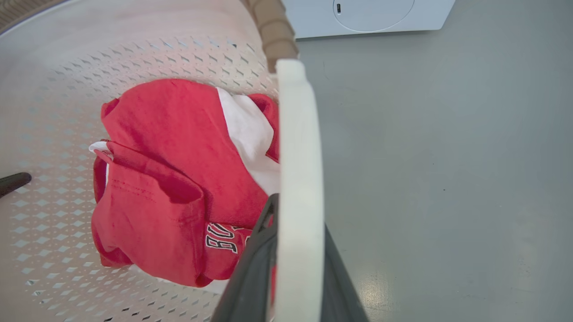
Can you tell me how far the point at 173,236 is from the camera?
16.9 centimetres

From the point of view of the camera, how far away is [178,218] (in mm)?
167

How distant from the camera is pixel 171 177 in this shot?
0.184 metres
